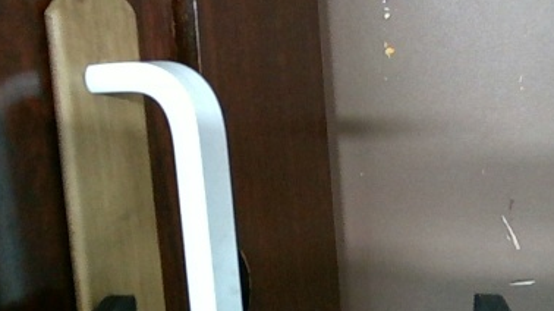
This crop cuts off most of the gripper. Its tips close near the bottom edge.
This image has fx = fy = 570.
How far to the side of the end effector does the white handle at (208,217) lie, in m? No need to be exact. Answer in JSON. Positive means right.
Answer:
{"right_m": -0.02}
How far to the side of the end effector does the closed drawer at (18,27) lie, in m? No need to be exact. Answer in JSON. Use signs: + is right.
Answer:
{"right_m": -0.06}
